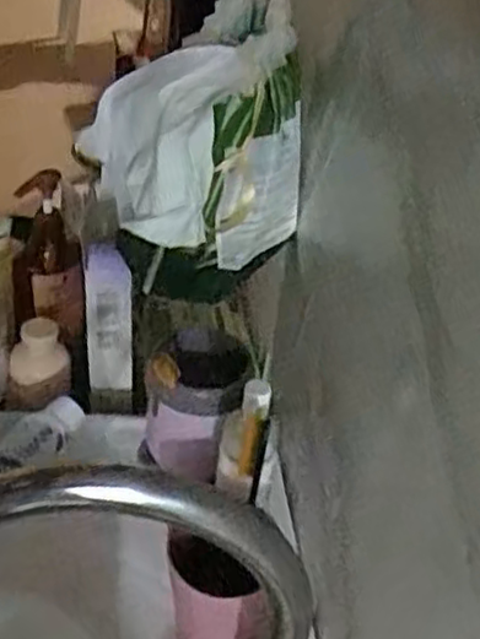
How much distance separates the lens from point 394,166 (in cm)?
67.1

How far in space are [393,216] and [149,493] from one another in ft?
1.338

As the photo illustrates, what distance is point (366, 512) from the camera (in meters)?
0.585

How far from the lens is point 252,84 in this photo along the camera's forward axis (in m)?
0.591

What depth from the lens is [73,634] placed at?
654 mm

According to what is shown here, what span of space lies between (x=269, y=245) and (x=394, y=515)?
0.239 metres

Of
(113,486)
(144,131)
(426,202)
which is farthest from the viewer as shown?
(426,202)

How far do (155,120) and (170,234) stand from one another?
8.2 cm

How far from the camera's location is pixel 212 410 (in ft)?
2.141

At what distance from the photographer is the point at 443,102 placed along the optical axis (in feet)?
2.131

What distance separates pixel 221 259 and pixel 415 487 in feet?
0.744

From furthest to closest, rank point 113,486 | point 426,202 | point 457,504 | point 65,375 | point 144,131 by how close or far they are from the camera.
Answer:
1. point 65,375
2. point 426,202
3. point 144,131
4. point 457,504
5. point 113,486

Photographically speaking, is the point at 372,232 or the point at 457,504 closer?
the point at 457,504

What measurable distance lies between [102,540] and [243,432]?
0.496 feet

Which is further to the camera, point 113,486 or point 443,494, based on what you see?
point 443,494

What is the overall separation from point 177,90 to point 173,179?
0.061 m

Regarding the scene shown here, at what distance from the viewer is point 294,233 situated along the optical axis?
697mm

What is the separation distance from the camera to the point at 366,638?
1.817 ft

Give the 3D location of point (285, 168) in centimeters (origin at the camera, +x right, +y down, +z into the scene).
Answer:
(3.5, -11.7, 63.9)

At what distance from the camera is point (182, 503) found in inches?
14.55

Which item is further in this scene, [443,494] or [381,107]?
[381,107]

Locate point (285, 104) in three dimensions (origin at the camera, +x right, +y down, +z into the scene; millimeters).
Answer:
(35, -165, 631)

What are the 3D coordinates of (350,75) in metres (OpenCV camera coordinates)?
(0.086, -0.191, 0.643)
